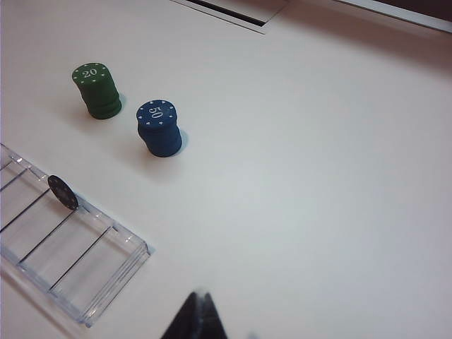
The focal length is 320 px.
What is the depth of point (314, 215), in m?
0.308
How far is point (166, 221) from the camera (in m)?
0.307
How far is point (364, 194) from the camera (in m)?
0.321
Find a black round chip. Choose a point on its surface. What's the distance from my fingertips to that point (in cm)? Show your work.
Where the fingertips would meet: pixel (200, 293), depth: about 9.6 cm
Black round chip: pixel (63, 191), depth: about 29.8 cm
Ahead = object depth - fingertip depth = 29.8 - 9.6 = 20.2 cm
Right of the fingertips: about -14.5 cm
Down from the fingertips: about -1.6 cm
Distance = sqrt(ahead^2 + right^2 + down^2) = sqrt(20.2^2 + (-14.5)^2 + (-1.6)^2) = 24.9 cm
